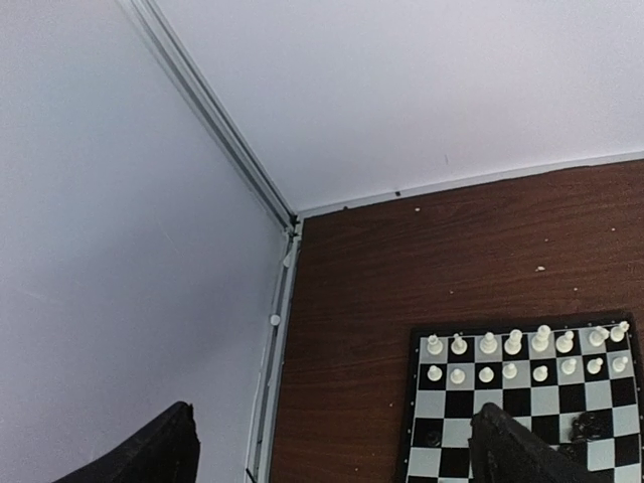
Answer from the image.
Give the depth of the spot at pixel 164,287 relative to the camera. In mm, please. Looks like 346 millimetres.
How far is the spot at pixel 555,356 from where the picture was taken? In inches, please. It's 12.0 inches away.
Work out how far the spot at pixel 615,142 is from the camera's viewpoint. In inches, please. It's about 16.6 inches away.
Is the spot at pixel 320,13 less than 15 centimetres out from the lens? Nope
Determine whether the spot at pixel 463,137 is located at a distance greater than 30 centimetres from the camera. Yep
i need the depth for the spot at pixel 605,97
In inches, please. Maybe 14.6 inches.
